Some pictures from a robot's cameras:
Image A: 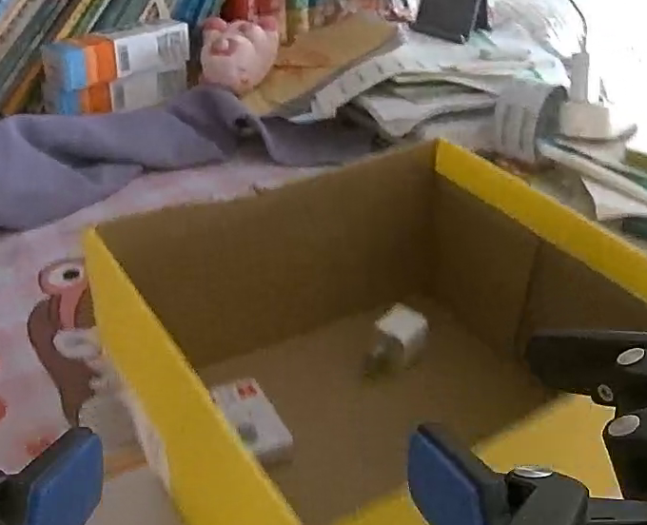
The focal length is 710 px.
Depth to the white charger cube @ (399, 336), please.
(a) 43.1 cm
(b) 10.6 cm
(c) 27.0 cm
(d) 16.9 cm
a
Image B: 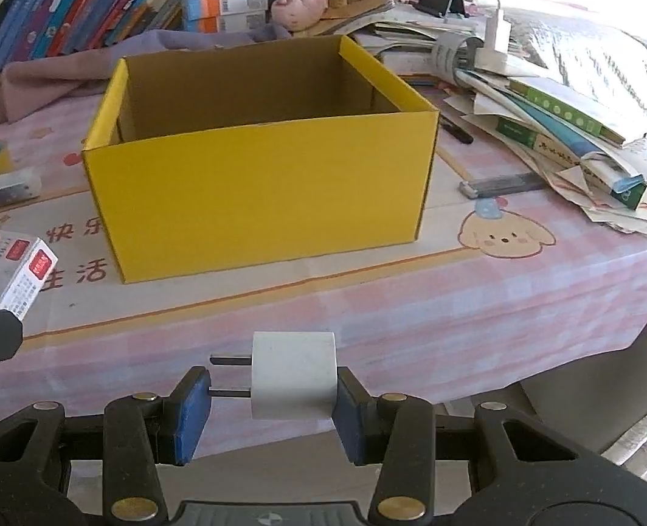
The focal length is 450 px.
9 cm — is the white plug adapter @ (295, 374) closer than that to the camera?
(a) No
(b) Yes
a
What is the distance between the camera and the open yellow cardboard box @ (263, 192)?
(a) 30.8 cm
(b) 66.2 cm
a
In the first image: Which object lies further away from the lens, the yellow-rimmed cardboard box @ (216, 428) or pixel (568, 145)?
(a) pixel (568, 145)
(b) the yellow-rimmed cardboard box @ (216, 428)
a
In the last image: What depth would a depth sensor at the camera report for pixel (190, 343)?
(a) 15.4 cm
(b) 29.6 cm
b
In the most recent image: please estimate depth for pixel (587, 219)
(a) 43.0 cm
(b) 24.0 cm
a
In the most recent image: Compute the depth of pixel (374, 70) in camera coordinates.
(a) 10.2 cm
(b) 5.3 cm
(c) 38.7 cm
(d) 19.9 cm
c
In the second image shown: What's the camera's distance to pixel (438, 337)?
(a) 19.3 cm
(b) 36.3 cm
b
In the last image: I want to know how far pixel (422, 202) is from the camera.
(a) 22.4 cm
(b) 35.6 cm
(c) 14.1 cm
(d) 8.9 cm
b
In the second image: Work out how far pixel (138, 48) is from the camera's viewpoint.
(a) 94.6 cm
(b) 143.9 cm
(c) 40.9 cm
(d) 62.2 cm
d
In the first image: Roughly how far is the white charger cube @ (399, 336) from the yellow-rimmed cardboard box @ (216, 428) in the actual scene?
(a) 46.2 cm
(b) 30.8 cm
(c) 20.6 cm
c
